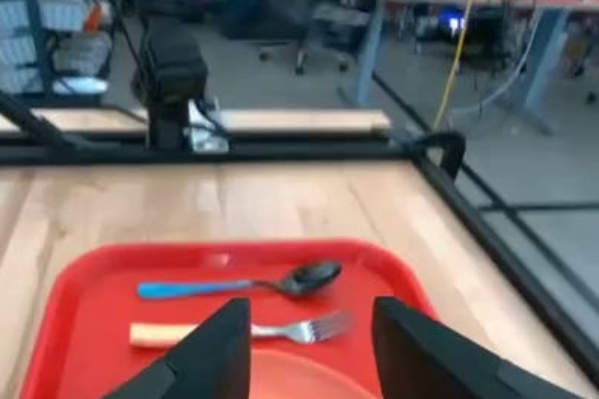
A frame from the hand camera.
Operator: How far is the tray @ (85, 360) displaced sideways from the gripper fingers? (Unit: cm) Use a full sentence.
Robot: The lateral shift required before the jaws line up with the tray @ (85, 360) is 16.1 cm to the left.
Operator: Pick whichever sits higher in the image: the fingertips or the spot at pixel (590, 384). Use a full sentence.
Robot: In the image, the fingertips appear higher than the spot at pixel (590, 384).
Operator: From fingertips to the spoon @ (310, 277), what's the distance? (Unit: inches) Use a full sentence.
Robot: From the end effector fingertips to the spoon @ (310, 277) it is 15.0 in.
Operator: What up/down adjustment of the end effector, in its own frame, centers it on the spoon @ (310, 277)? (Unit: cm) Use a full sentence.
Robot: The up/down offset of the spoon @ (310, 277) from the tool axis, in the gripper's frame, is 15.8 cm down.
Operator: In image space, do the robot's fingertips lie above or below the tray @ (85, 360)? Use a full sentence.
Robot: In the image, the robot's fingertips are above the tray @ (85, 360).
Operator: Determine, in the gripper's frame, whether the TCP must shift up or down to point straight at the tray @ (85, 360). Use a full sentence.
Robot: For pointing at the tray @ (85, 360), the required vertical shift in gripper coordinates is down.
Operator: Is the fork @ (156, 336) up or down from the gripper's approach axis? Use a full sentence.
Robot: In the gripper's frame, pointing straight at the fork @ (156, 336) requires the gripper to move down.
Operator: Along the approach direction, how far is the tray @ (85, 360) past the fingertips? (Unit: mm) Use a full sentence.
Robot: Counting only the direction the gripper points, the tray @ (85, 360) is ahead of the jaw tips by 249 mm.
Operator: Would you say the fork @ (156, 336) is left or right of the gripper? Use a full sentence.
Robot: The side of the gripper that the fork @ (156, 336) is on is the left.
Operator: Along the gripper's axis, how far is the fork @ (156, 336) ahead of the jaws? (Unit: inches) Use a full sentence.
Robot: In the gripper's forward direction, the gap from the tips to the fork @ (156, 336) measures 10.6 in.
